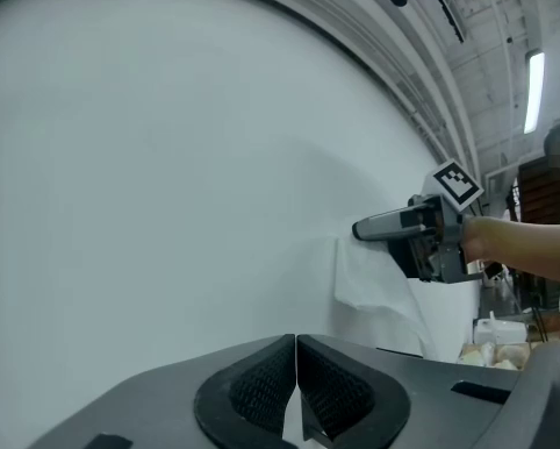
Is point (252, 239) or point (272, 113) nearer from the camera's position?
point (252, 239)

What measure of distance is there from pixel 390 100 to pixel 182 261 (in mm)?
1728

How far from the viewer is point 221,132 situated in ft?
0.708

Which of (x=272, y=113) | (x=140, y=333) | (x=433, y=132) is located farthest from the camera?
(x=433, y=132)

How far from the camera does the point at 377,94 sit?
88.3cm

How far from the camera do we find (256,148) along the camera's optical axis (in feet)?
0.775

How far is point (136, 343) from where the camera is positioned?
10.3cm

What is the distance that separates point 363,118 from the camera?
536mm

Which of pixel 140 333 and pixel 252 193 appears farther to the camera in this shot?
pixel 252 193

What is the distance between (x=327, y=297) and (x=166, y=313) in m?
0.189

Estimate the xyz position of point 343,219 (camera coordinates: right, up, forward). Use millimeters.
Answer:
(107, 10, 288)

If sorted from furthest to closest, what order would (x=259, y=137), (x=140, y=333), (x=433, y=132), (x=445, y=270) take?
(x=433, y=132) > (x=259, y=137) > (x=445, y=270) > (x=140, y=333)

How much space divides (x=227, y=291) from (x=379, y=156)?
56.2 centimetres

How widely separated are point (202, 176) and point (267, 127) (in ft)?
0.464

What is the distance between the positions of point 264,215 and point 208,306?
11.7 centimetres

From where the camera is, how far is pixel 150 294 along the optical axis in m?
0.124

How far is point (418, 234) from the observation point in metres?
0.173

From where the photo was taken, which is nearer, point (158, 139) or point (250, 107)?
point (158, 139)

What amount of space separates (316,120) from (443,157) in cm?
254.5

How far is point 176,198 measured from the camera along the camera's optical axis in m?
0.163

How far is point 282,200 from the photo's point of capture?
0.758ft

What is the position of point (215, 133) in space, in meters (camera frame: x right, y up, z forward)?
(-0.082, 0.118, 0.210)

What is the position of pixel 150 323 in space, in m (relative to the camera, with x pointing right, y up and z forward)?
(-0.111, -0.080, 0.115)
